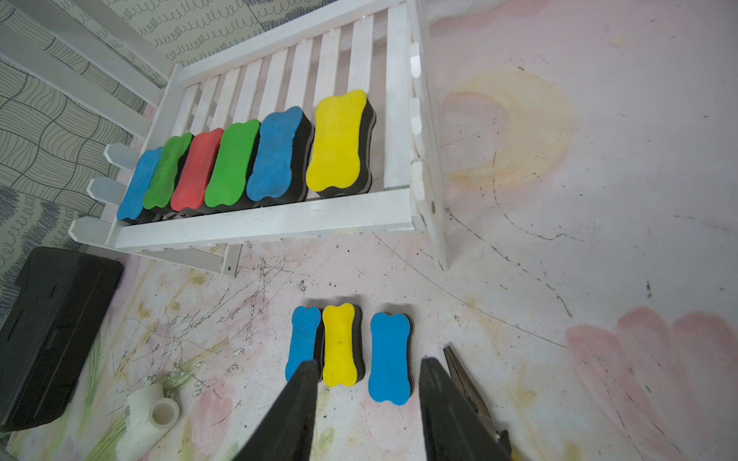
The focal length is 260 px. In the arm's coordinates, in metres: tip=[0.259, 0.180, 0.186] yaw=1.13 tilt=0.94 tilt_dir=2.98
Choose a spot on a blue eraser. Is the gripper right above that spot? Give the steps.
Blue eraser: at (390, 380)
Spot straight below the gripper: (431, 360)
Offset right in the image ≈ -0.035 m
Offset up in the image ≈ -0.015 m
Image right, in the arm's axes = (cos(yaw), sin(yaw)) = (cos(1.13), sin(1.13)) = (0.427, 0.904)
Image up, in the arm's axes = (-sin(yaw), cos(yaw)) = (-0.904, 0.427)
Move = offset right × image right + offset up × image up = -0.035 × (0.427, 0.904) + (-0.015) × (-0.904, 0.427) = (-0.001, -0.038) m
New position = tip + move = (0.259, 0.180) + (-0.001, -0.038) = (0.258, 0.142) m
Length of the move = √((-0.001)² + (-0.038)²) = 0.038 m
Lined up (within 0.02 m)? 0.038 ≥ 0.02, so no
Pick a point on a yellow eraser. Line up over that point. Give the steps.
Yellow eraser: at (342, 370)
Spot straight below the gripper: (431, 360)
Offset right in the image ≈ -0.082 m
Offset up in the image ≈ -0.010 m
Image right, in the arm's axes = (cos(yaw), sin(yaw)) = (cos(1.13), sin(1.13)) = (0.427, 0.904)
Image up, in the arm's axes = (-sin(yaw), cos(yaw)) = (-0.904, 0.427)
Move = offset right × image right + offset up × image up = -0.082 × (0.427, 0.904) + (-0.010) × (-0.904, 0.427) = (-0.026, -0.078) m
New position = tip + move = (0.259, 0.180) + (-0.026, -0.078) = (0.233, 0.102) m
Length of the move = √((-0.026)² + (-0.078)²) = 0.082 m
Lined up before the move (within 0.02 m)? 0.082 ≥ 0.02, so no
